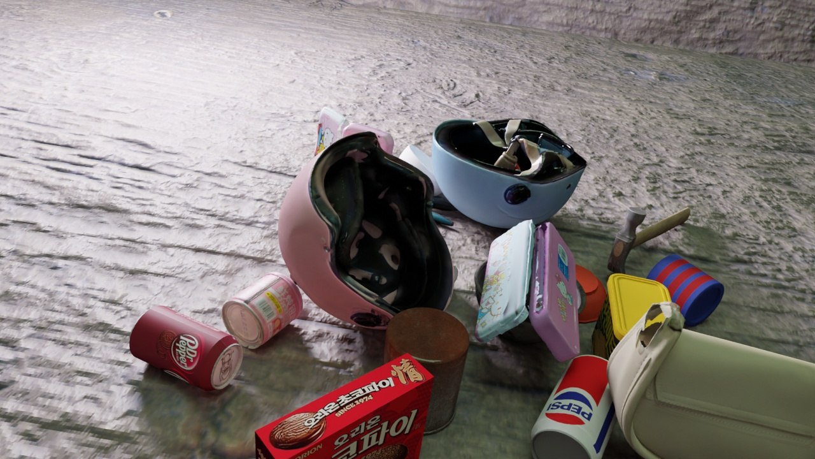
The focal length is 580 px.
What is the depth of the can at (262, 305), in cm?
71.0
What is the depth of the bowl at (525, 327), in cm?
77.5
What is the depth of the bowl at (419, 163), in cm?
107.2
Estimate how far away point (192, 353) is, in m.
0.612
